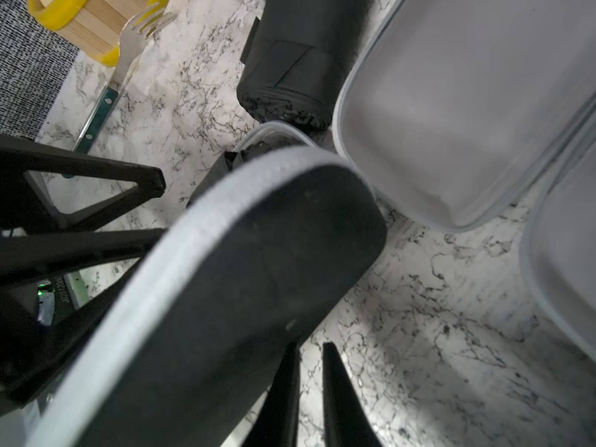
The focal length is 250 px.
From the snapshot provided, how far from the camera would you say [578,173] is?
0.095m

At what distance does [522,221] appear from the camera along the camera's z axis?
10.7 centimetres

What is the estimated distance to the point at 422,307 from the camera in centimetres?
12.2

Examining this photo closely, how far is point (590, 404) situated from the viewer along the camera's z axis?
0.297ft

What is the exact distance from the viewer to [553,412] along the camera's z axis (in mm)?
95

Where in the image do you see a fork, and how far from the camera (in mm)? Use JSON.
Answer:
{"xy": [125, 42], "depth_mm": 288}

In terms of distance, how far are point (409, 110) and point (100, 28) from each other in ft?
1.148

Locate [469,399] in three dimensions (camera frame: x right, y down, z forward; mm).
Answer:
(76, 72, 108)

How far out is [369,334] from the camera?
0.432ft

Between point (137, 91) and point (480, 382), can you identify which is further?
point (137, 91)

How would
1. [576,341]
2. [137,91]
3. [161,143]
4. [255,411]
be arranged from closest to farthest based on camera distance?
[576,341]
[255,411]
[161,143]
[137,91]

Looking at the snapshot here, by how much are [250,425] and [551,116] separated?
214 millimetres

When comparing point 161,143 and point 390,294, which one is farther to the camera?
point 161,143

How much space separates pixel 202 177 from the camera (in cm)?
21.3

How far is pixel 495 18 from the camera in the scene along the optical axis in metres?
0.107

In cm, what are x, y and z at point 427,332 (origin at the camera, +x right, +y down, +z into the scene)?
(6.3, 4.9, 11.9)

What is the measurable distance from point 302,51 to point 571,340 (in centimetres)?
17.5

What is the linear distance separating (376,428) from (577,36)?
18.6cm
